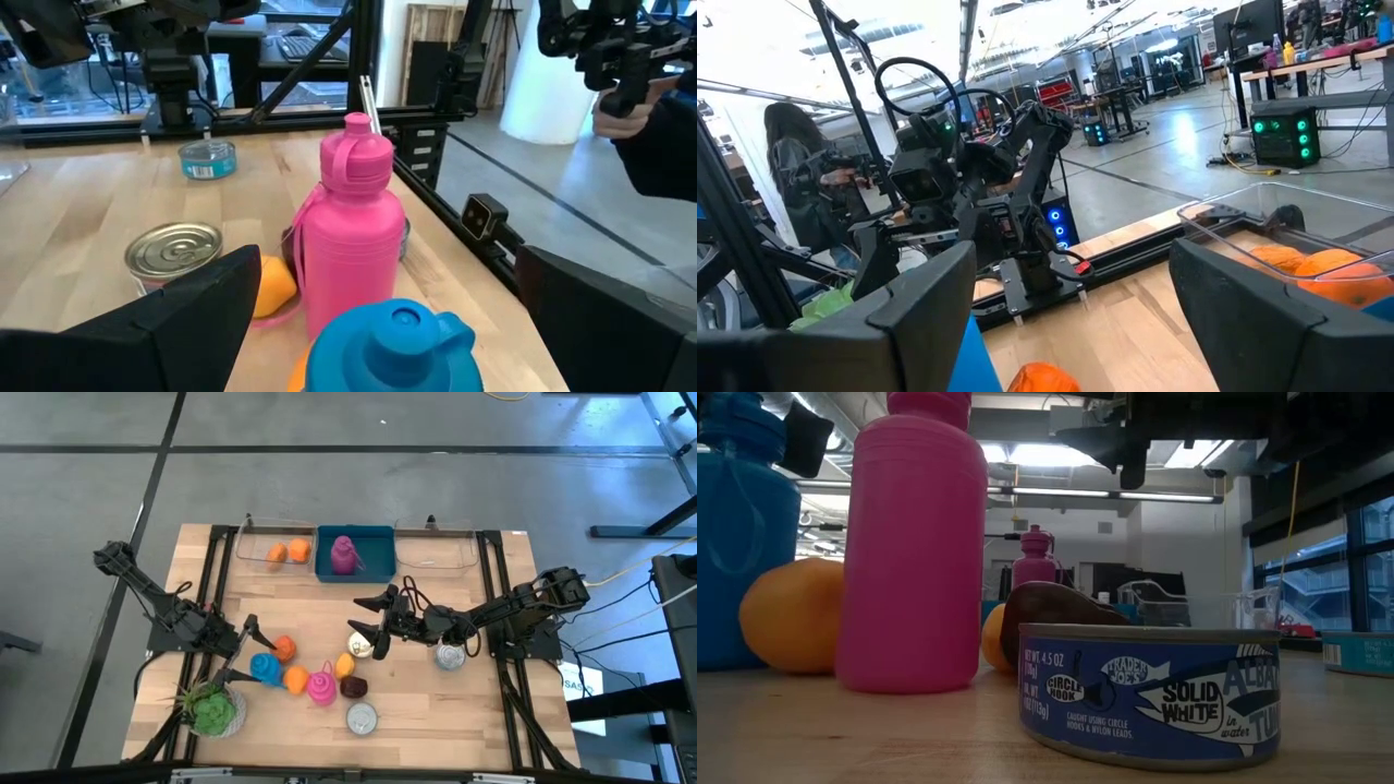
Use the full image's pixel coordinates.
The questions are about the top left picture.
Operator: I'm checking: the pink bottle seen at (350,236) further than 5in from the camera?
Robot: Yes
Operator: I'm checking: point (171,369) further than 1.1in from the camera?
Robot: Yes
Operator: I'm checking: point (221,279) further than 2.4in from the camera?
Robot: Yes
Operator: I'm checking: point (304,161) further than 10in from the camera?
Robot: Yes
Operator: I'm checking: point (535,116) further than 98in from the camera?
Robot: Yes
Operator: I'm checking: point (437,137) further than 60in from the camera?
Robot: No
